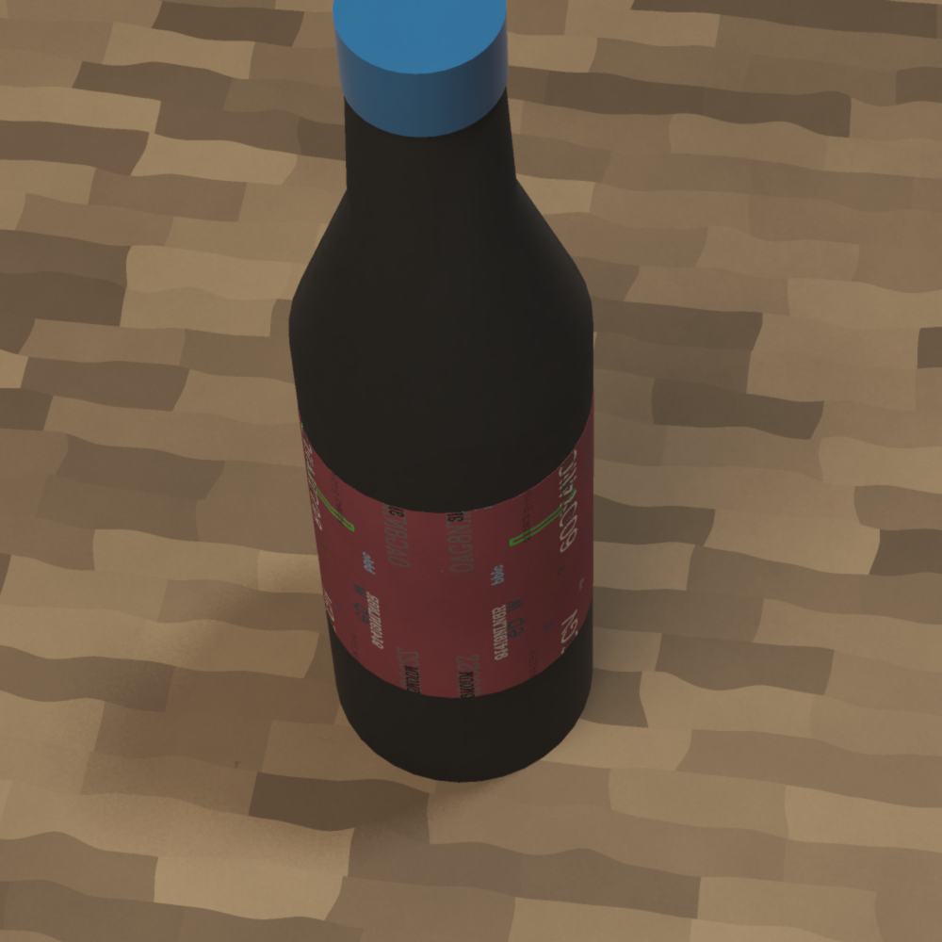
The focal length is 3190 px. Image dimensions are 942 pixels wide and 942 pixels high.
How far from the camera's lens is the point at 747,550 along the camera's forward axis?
0.76 metres

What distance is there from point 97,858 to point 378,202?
20.9 centimetres

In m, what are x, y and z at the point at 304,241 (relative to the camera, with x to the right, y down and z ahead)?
(-0.042, -0.058, 0.811)

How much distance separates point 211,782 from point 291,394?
0.11 metres

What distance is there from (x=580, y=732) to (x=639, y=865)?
3.6cm

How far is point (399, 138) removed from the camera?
557mm

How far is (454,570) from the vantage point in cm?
64.8

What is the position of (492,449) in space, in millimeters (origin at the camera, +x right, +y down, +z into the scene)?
(4, -4, 613)

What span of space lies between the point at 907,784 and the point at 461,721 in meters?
0.10

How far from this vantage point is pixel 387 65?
541 millimetres

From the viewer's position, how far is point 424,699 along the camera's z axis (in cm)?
69.5

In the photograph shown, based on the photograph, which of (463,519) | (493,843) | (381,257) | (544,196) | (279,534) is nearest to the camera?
(381,257)

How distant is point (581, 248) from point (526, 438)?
0.651 feet

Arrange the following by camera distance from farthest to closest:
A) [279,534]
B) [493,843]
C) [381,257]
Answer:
[279,534] → [493,843] → [381,257]

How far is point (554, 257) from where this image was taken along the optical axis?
608 millimetres

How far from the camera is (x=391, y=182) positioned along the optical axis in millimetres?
567

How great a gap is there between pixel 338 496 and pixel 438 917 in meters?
0.12

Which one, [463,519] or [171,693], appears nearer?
[463,519]

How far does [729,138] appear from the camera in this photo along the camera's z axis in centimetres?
82.5

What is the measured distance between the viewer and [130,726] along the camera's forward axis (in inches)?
28.99

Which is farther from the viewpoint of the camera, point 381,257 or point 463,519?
point 463,519

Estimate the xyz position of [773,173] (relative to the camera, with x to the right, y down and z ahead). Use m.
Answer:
(0.078, -0.076, 0.818)
